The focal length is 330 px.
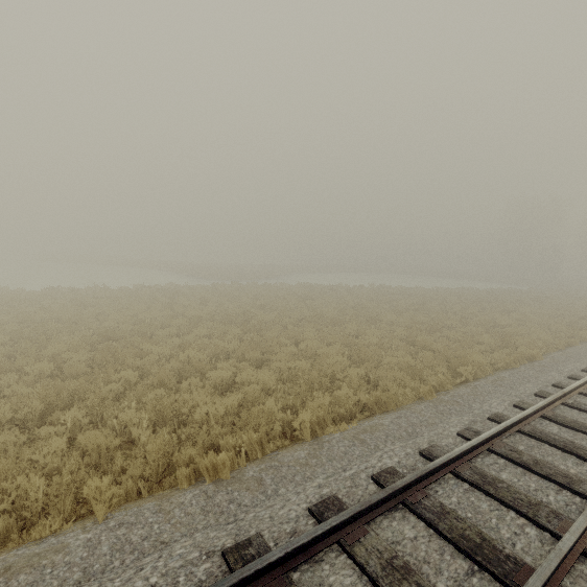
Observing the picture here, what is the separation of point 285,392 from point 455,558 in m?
5.01

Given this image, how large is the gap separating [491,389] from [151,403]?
802 cm

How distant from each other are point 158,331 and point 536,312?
22654mm

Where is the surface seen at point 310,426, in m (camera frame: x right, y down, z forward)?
(0.36, 2.69, 6.76)

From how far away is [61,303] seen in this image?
18.2 m

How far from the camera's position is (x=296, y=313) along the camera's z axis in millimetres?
17014

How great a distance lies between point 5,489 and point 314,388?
5.74 meters

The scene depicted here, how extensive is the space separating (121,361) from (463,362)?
1006 cm

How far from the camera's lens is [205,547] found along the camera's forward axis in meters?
3.61

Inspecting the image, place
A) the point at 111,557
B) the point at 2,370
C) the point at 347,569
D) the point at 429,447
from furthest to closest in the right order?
the point at 2,370
the point at 429,447
the point at 111,557
the point at 347,569

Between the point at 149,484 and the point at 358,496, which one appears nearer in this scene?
the point at 358,496

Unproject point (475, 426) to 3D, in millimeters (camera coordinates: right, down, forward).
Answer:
(3437, 2511, 6162)

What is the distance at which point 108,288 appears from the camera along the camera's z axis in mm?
24401

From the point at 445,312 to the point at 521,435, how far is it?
15.0m

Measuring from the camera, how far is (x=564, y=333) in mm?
15392

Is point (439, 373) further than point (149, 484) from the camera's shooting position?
Yes

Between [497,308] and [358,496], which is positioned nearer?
[358,496]

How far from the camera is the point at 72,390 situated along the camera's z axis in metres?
7.90

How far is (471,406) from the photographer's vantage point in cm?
729

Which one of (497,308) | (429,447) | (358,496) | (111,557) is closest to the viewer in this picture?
(111,557)

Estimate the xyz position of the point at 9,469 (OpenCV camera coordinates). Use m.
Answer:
(-4.04, 2.52, 5.02)
